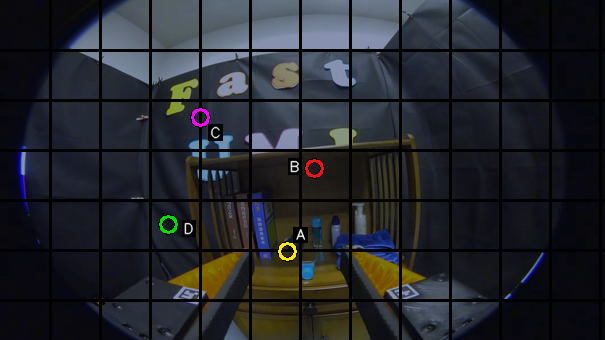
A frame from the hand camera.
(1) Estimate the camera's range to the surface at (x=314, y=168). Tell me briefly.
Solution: Estimated at 74.7 cm.
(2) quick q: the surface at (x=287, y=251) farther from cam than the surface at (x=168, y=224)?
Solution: no
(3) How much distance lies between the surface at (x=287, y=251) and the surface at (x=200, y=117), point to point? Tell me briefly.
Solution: Somewhere around 105.0 cm.
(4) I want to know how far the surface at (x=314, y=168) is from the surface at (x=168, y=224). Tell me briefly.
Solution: Close to 112.9 cm.
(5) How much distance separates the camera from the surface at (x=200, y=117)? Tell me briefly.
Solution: Somewhere near 105.4 cm.
